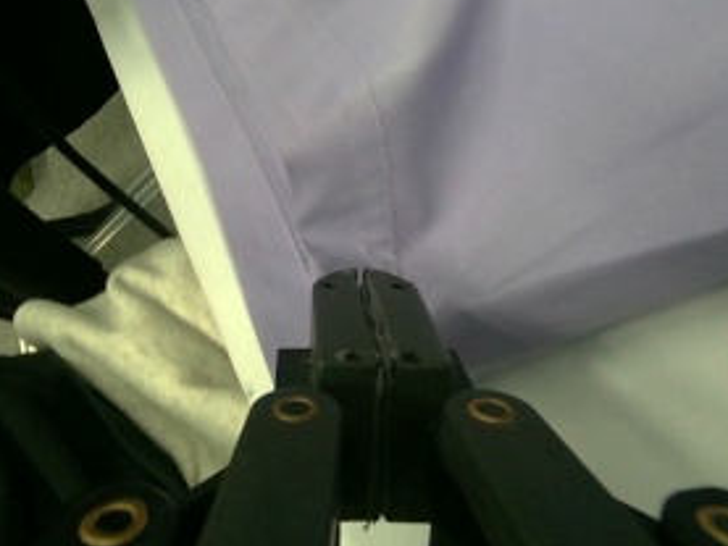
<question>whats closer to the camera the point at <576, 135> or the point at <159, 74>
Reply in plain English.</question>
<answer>The point at <576, 135> is nearer the lens.</answer>
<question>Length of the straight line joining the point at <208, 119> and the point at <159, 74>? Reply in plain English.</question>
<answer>Just about 0.036 metres.</answer>
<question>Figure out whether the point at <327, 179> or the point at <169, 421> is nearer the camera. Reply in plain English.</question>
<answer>Closer: the point at <327, 179></answer>
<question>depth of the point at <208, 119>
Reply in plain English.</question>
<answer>Roughly 0.190 metres.</answer>
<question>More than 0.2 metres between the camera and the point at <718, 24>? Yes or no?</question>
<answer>no</answer>
